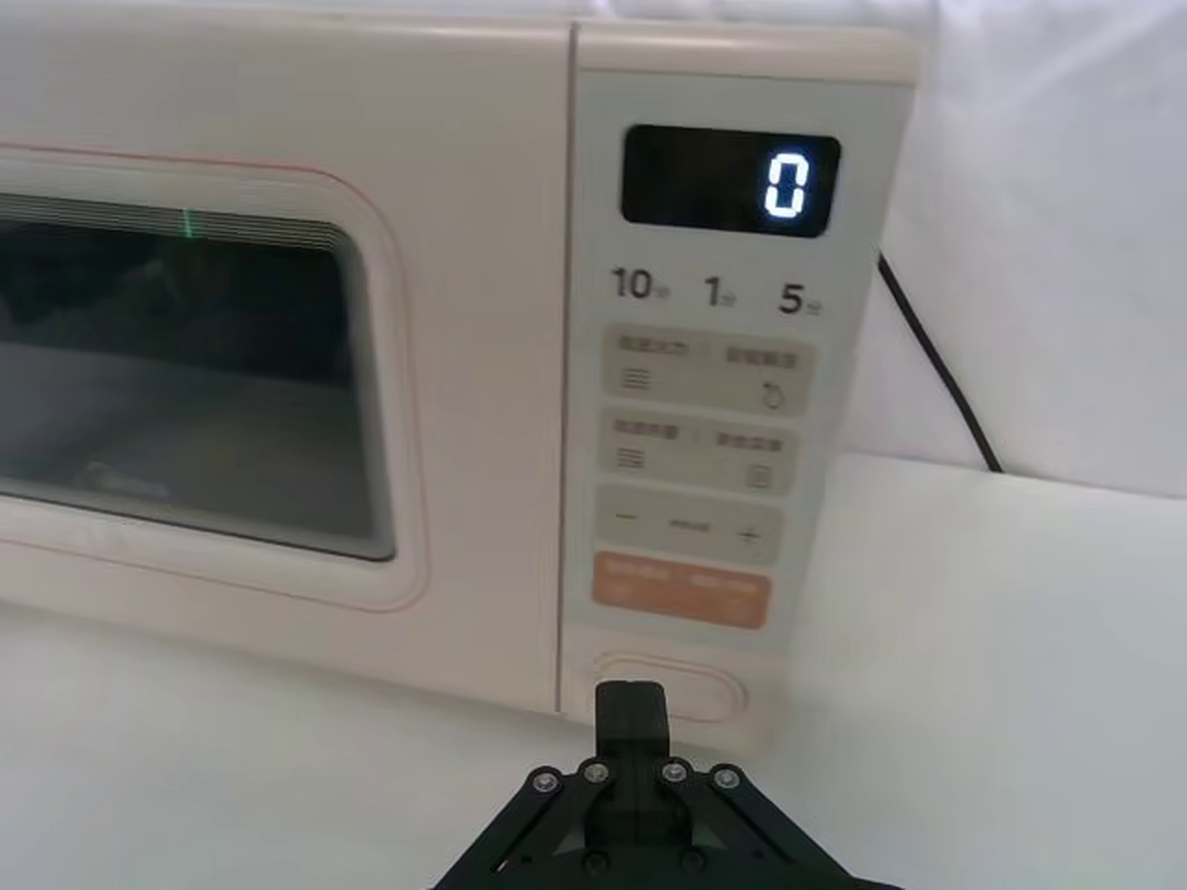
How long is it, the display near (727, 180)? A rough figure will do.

approximately 0.05 m

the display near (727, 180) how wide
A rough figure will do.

approximately 0.02 m

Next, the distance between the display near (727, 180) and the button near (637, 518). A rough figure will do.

approximately 0.10 m

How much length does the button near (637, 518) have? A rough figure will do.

approximately 0.06 m

